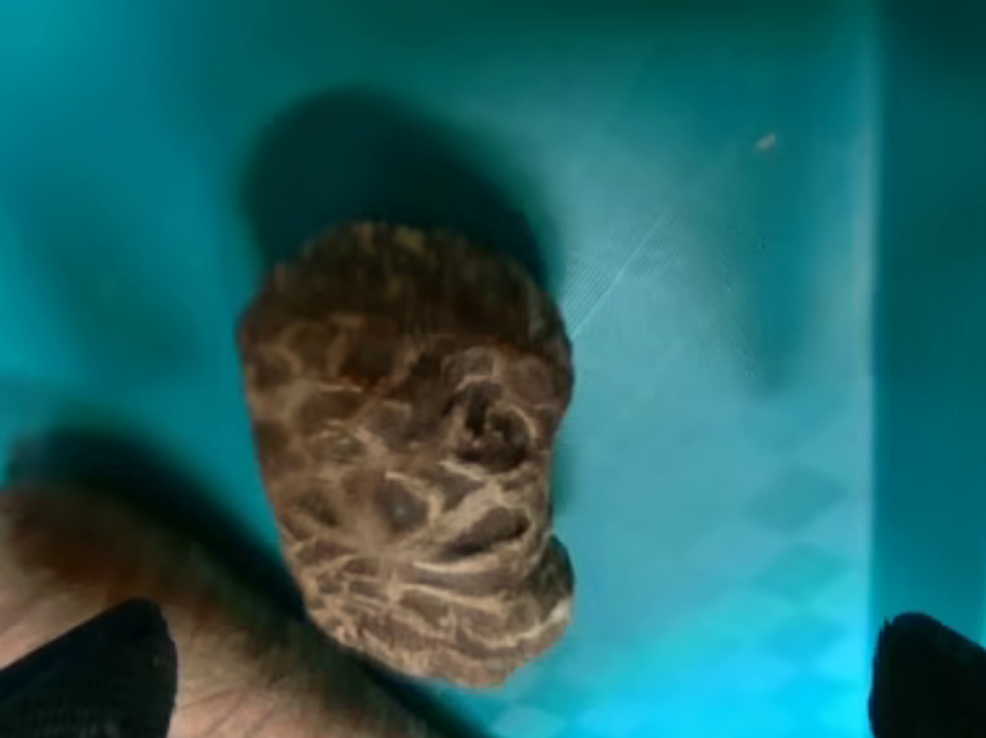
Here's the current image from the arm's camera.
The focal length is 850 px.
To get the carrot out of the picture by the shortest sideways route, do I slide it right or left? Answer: Left
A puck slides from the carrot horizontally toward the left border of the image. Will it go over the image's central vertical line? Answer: No
